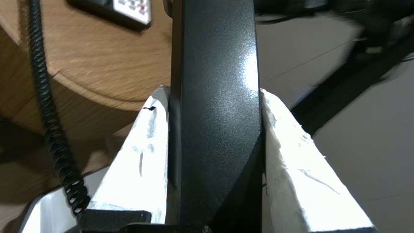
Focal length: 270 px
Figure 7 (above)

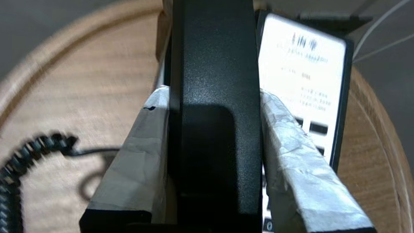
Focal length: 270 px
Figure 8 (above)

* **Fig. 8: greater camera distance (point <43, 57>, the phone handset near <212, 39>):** point <43, 57>
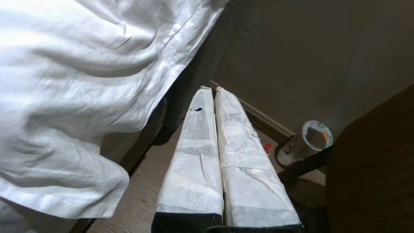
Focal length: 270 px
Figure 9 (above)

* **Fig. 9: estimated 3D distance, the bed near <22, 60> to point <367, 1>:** 0.571 m
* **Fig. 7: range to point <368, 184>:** 0.926 m
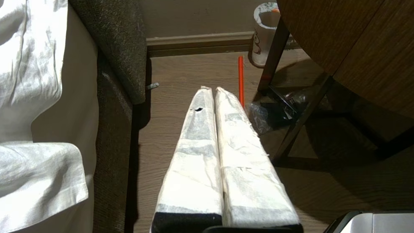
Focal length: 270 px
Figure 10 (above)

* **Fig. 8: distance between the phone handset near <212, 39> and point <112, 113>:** 0.145 m
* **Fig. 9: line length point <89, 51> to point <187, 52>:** 0.135 m
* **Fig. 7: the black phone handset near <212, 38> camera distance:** 0.105 m
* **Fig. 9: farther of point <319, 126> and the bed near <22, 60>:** point <319, 126>
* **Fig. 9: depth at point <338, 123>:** 0.808 m
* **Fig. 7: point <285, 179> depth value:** 0.076 m
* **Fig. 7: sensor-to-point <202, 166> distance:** 0.092 m
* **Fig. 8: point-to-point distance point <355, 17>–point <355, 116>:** 0.335 m
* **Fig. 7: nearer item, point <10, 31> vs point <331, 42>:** point <10, 31>
